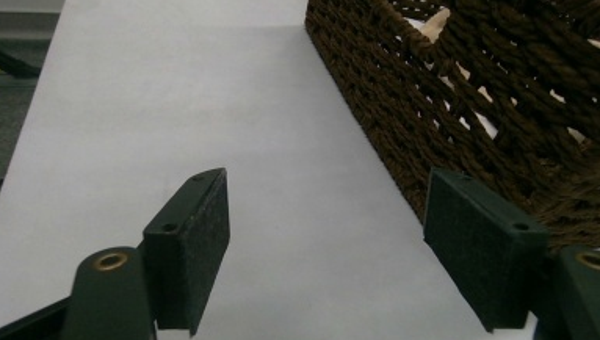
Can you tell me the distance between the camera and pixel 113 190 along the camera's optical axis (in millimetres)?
178

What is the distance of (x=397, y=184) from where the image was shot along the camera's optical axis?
0.208 metres

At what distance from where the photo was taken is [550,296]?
65 millimetres

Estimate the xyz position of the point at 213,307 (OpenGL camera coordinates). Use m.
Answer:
(-0.038, -0.061, -0.148)

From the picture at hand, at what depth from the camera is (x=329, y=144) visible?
0.227 metres

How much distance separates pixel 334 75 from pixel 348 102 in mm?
31

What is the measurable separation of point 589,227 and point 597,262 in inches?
5.10

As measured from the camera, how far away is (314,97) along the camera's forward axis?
257mm

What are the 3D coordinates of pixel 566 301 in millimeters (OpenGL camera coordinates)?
(46, -23, -59)

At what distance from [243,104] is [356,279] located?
14.1cm

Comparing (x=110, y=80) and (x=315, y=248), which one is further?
(x=110, y=80)

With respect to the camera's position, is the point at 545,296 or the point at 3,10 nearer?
the point at 545,296

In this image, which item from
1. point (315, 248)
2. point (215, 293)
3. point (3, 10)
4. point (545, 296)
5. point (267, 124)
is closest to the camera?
point (545, 296)

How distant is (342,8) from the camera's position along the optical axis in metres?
0.247

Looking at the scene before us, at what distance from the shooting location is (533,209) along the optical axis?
0.134 metres

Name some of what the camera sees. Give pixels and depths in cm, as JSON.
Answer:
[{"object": "basket wall", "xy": [464, 102], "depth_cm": 15.5}]

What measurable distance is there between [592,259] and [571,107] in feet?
0.245

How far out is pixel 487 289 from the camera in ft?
0.243
